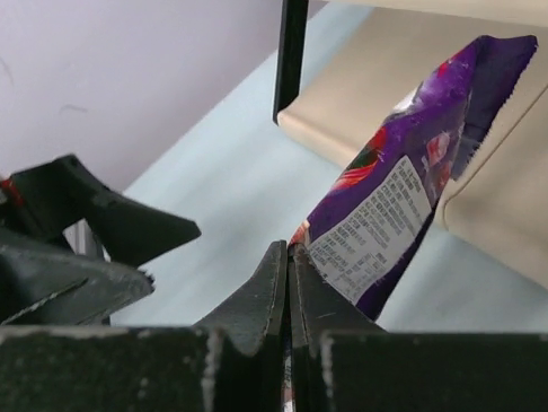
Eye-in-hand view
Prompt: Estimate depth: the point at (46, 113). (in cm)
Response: It's 61.5 cm away.

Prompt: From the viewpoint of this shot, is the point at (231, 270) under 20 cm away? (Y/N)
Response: N.

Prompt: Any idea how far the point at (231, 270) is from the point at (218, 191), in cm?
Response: My estimate is 11.7 cm.

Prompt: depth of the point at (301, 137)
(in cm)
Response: The point at (301, 137) sits about 44.4 cm away.

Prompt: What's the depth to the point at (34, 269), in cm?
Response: Roughly 24.4 cm.

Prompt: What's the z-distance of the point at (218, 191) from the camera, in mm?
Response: Estimated at 510 mm.

